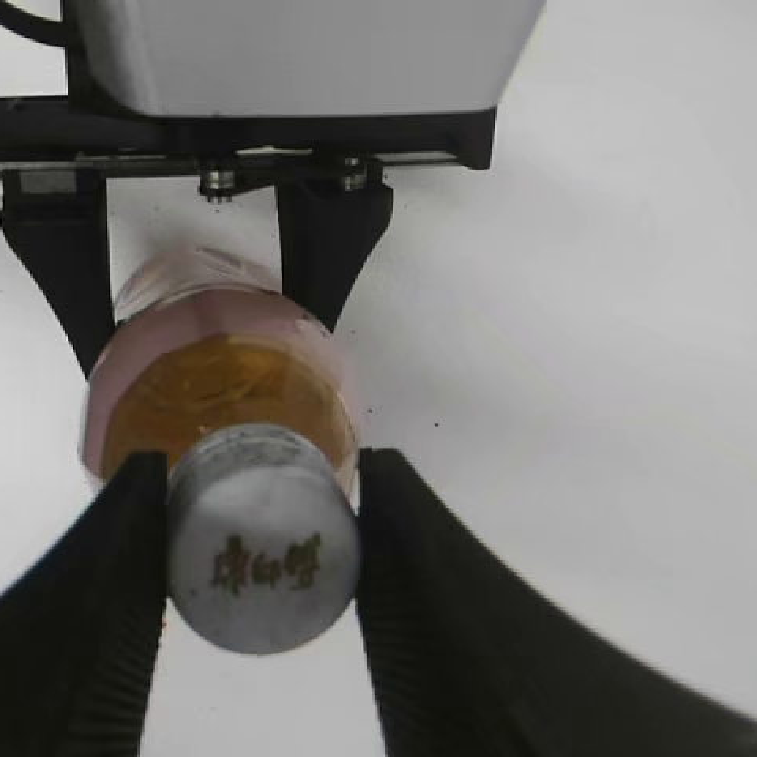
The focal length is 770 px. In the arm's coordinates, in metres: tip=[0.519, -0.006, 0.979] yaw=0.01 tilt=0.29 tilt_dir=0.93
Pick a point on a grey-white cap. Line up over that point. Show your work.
Grey-white cap: pixel (264, 555)
Spot straight below the gripper: (266, 511)
Error right in the image: about -0.003 m
Error up in the image: about 0.000 m
Image right, in the arm's axes = (cos(yaw), sin(yaw)) = (cos(0.01), sin(0.01)) = (1.000, 0.010)
Image up, in the arm's axes = (-sin(yaw), cos(yaw)) = (-0.010, 1.000)
Move = error right * image right + error up * image up = -0.003 * (1.000, 0.010) + 0.000 * (-0.010, 1.000) = (-0.003, 0.000) m
New position = tip + move = (0.519, -0.006) + (-0.003, 0.000) = (0.516, -0.006) m
Distance to move = sqrt((-0.003)^2 + 0.000^2) = 0.003 m
Lined up before moving (within 0.02 m)? 0.003 < 0.02, so yes
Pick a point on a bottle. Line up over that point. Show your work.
Bottle: pixel (221, 387)
Spot straight below the gripper: (266, 511)
Error right in the image: about -0.003 m
Error up in the image: about 0.014 m
Image right, in the arm's axes = (cos(yaw), sin(yaw)) = (cos(0.01), sin(0.01)) = (1.000, 0.010)
Image up, in the arm's axes = (-sin(yaw), cos(yaw)) = (-0.010, 1.000)
Move = error right * image right + error up * image up = -0.003 * (1.000, 0.010) + 0.014 * (-0.010, 1.000) = (-0.003, 0.014) m
New position = tip + move = (0.519, -0.006) + (-0.003, 0.014) = (0.516, 0.008) m
Distance to move = sqrt((-0.003)^2 + 0.014^2) = 0.014 m
Lined up before moving (within 0.02 m)? 0.014 < 0.02, so yes
